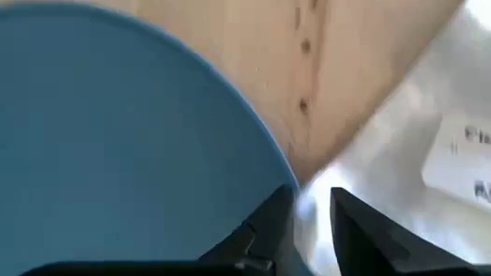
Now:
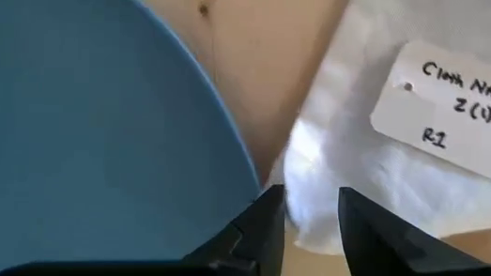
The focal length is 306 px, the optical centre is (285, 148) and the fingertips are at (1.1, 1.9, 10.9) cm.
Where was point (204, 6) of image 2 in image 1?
[304, 102]
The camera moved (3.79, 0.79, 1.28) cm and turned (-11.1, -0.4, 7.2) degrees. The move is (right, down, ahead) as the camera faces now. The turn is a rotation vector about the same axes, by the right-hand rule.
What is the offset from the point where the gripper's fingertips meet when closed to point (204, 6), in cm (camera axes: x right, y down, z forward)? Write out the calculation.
Match in image 1: (304, 102)
Lens distortion: small
Without the rotation = (304, 102) rotated by (11.1, 0.4, -7.2) degrees = (297, 37)
Disparity in x = 297 - 204 = 93 px
Pixels from centre = 297 - 285 = 12 px
Depth = (focal length * move right - pixels from centre * move ahead) / disparity = (306 * 3.79 - 12 * 1.28) / 93 = (1159.74 - 15.36) / 93 = 1144.38 / 93 = 12.3 cm
Right of the camera = (x - centre x) * depth / focal length = (204 - 285) * 12.3 / 306 = -3.3 cm
Down from the camera = (y - centre y) * depth / focal length = (6 - 148) * 12.3 / 306 = -5.7 cm
From the fingertips = (right, down, depth) - fingertips = (-3.3, -5.7, 12.3) - (1.1, 1.9, 10.9) = (-4.4, -7.6, 1.4) cm
Between the fingers? no
